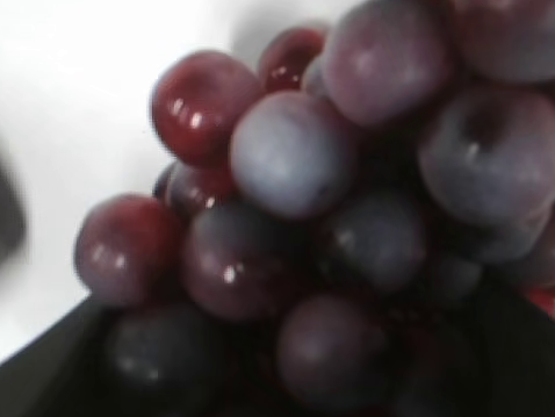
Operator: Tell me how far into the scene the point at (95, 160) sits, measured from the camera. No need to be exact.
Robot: 0.14 m.
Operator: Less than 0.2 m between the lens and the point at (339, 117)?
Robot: yes
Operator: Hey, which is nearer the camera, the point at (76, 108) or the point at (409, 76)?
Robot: The point at (409, 76) is nearer the lens.
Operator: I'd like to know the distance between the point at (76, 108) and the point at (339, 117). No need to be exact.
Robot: ~0.08 m
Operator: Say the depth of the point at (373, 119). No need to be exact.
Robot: It's 0.08 m away.
